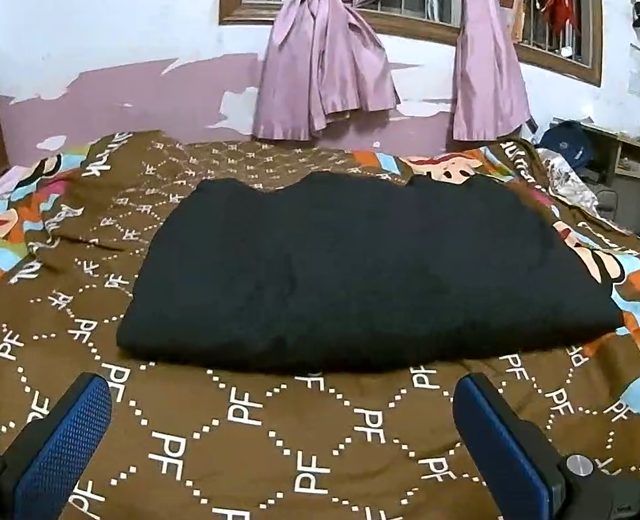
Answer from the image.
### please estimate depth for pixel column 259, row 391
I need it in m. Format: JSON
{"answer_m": 0.314}

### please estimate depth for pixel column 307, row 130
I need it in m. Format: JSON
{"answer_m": 1.307}

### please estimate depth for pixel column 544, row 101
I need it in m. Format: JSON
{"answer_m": 1.506}

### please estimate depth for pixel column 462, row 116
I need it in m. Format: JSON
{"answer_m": 1.426}

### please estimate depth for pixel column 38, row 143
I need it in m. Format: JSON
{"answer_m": 1.194}

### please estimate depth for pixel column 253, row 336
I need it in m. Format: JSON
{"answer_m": 0.302}

